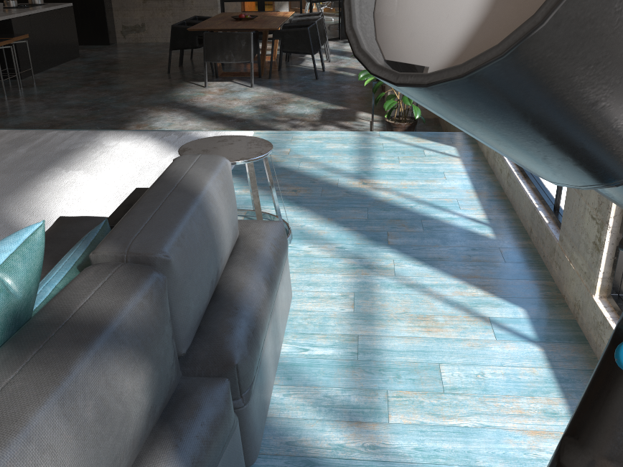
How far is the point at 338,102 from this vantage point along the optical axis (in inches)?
314

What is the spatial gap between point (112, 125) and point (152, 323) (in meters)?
6.16

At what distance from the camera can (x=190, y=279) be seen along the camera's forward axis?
165 centimetres

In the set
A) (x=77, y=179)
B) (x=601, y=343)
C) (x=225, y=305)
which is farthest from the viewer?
(x=77, y=179)

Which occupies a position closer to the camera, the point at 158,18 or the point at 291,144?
the point at 291,144

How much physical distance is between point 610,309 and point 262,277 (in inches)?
48.1

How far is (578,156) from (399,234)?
2984mm

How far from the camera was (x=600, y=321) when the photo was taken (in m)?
2.25

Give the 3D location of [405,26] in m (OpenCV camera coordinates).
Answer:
(0.04, -0.09, 0.27)

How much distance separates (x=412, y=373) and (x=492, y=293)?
27.0 inches

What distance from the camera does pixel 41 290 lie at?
1.56 m

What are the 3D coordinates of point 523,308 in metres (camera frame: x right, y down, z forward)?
(0.85, 0.30, 2.58)

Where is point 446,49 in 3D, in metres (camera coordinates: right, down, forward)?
(0.05, -0.07, 0.25)

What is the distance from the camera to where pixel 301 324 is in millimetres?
2486

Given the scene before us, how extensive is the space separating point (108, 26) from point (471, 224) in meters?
11.6

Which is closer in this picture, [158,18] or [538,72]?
[538,72]

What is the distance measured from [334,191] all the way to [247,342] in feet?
7.00

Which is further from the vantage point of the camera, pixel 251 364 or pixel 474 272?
pixel 474 272

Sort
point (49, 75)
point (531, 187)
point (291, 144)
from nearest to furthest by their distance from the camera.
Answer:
1. point (531, 187)
2. point (291, 144)
3. point (49, 75)

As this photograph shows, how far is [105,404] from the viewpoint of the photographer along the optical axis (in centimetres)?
116

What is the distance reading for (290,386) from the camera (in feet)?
7.03

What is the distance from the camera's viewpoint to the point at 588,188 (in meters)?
0.32

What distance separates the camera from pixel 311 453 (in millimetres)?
1861
